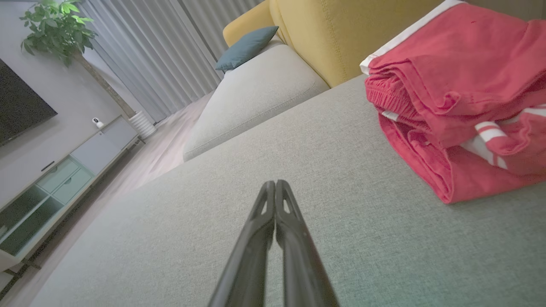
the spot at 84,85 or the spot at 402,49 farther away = spot at 84,85
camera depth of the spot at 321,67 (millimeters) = 663
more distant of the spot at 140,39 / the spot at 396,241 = spot at 140,39
